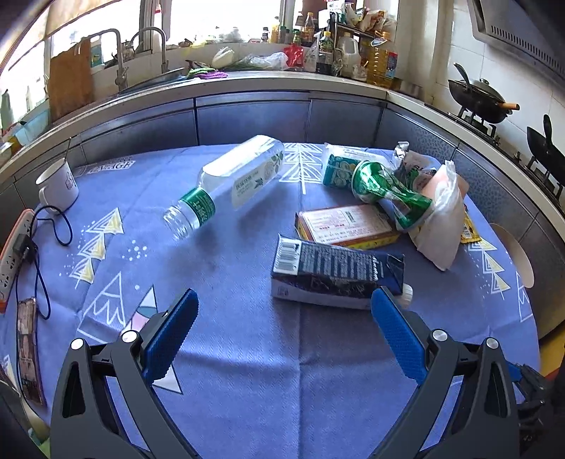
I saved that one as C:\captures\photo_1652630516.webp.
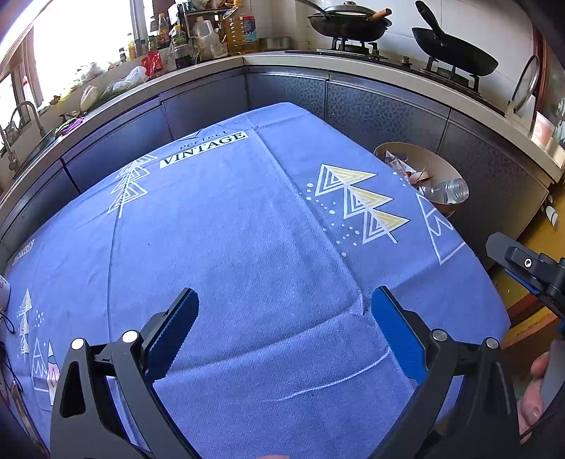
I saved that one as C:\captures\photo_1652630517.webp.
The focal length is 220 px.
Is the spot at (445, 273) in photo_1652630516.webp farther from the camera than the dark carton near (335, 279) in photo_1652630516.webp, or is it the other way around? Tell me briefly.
The spot at (445, 273) in photo_1652630516.webp, by depth.
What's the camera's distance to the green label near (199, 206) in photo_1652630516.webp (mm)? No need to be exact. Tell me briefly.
223 millimeters.
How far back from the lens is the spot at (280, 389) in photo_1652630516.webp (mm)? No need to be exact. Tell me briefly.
Depth: 145 millimeters.
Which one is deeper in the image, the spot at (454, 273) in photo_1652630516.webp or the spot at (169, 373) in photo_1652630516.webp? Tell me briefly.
The spot at (454, 273) in photo_1652630516.webp, it's more distant.
